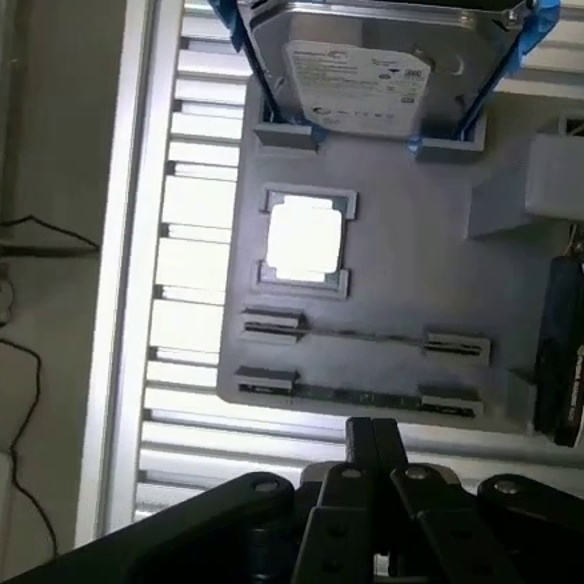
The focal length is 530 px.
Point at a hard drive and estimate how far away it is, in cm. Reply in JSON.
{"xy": [375, 59], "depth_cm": 21.0}
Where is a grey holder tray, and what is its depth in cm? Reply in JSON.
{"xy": [442, 254], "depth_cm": 31.9}
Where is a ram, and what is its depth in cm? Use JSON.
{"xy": [367, 338], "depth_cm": 31.5}
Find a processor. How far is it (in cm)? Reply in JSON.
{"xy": [306, 240], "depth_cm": 30.9}
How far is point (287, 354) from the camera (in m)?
0.323
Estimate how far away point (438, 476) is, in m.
0.109
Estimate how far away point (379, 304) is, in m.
0.321
